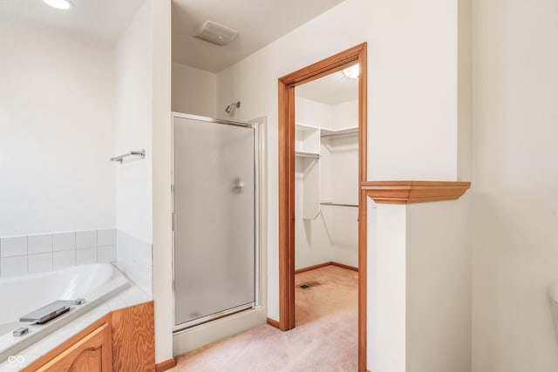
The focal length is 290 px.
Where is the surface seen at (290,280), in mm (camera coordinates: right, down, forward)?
(99, 791, 2430)

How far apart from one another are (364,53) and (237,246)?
1735mm

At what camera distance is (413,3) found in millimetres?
1604

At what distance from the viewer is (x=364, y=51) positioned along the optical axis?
183 centimetres

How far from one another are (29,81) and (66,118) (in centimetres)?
36

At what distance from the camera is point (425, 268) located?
121 centimetres

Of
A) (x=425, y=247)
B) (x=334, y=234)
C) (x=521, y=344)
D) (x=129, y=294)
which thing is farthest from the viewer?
(x=334, y=234)

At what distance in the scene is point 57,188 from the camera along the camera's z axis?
2457mm

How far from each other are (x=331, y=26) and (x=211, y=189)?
1.49 m

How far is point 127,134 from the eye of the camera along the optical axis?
236cm

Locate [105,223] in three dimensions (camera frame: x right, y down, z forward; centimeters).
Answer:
(-160, 35, 266)

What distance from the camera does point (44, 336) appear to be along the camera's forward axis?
135 cm

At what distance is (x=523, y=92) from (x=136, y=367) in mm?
2657

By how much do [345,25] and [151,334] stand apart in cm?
238

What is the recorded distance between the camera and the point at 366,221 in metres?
1.83

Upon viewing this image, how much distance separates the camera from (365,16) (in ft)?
6.02

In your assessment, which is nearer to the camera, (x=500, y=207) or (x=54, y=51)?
(x=500, y=207)

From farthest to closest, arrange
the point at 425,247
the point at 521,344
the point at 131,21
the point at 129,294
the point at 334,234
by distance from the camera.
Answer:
the point at 334,234
the point at 131,21
the point at 129,294
the point at 521,344
the point at 425,247

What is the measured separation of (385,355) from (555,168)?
121 centimetres

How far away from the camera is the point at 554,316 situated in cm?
137

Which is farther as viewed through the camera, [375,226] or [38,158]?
[38,158]

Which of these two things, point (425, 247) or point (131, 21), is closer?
point (425, 247)

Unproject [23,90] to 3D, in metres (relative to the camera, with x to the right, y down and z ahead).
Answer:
(-2.05, -0.77, 2.32)
